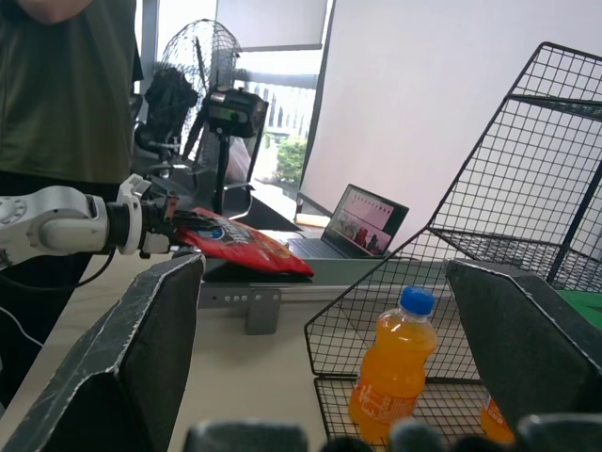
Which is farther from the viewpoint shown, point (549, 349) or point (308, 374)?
point (308, 374)

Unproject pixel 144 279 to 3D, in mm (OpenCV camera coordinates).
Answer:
(-31, 11, 77)

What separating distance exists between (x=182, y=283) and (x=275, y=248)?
18.36 inches

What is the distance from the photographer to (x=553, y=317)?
0.07 metres

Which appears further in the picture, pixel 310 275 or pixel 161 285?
pixel 310 275

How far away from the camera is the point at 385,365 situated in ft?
1.09

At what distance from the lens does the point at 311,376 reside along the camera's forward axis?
1.456 ft

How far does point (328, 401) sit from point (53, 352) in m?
0.30

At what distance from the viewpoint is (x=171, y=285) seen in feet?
0.26

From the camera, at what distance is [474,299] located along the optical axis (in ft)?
0.29

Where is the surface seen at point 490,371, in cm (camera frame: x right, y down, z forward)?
(4.3, 3.2, 8.1)

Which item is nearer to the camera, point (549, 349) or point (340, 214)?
point (549, 349)

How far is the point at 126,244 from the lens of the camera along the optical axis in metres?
0.43

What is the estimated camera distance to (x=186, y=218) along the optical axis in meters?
0.49

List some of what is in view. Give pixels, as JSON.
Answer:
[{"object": "laptop", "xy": [361, 220]}, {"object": "dark shirt", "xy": [66, 86]}]

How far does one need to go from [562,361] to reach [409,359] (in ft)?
0.95

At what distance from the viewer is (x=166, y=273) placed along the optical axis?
8.0cm

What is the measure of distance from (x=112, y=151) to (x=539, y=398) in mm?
1030
